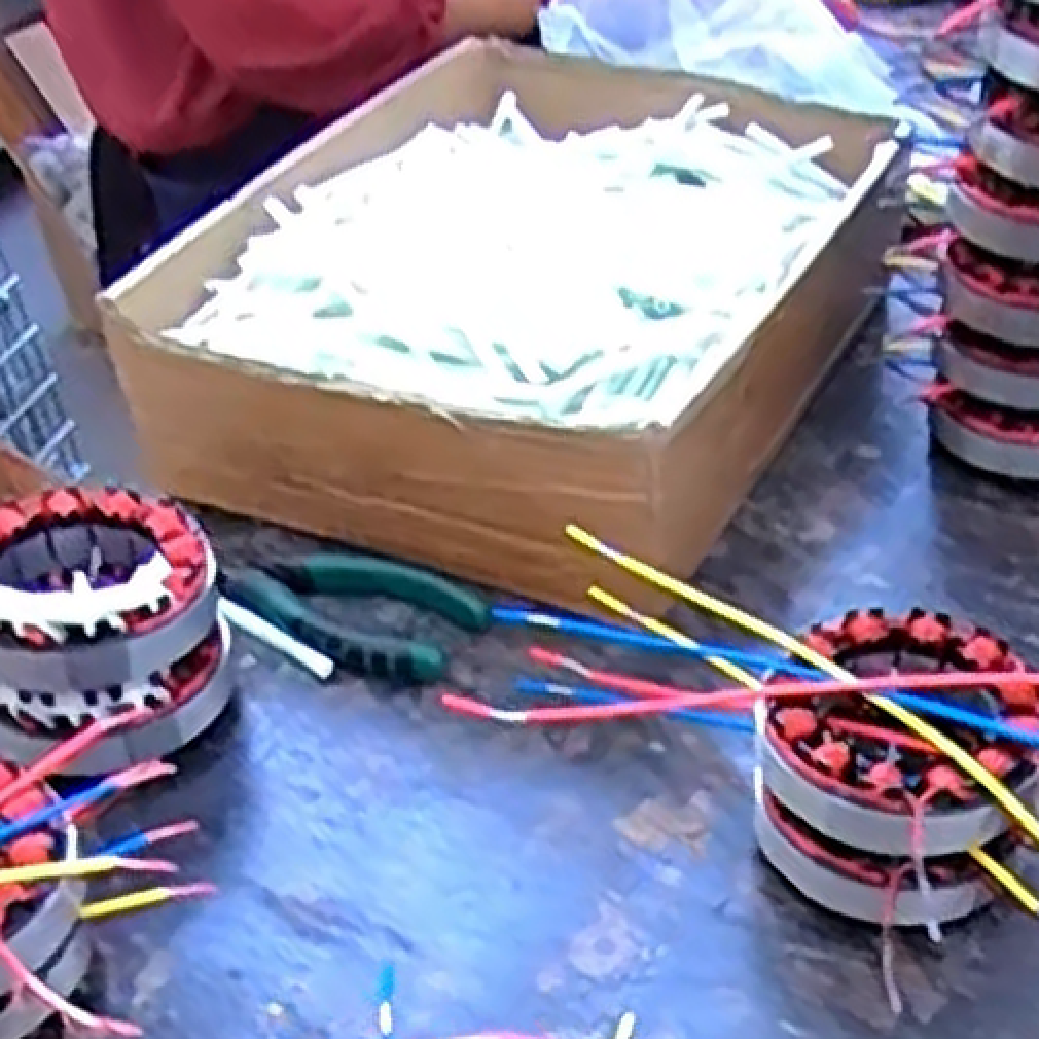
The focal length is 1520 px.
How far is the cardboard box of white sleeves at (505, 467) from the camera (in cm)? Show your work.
Endpoints: (102, 294), (771, 462)
Real size ~ 31.1 cm
Apparent size = sqrt((771 - 102)**2 + (462 - 294)**2) = 690 px
Distance = focal length * real size / apparent size = 1520 * 31.1 / 690 = 68.5 cm
